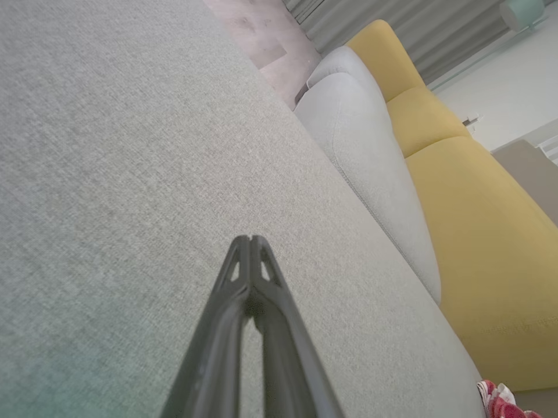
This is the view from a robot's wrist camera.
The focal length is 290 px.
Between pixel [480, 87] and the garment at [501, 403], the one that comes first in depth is the garment at [501, 403].
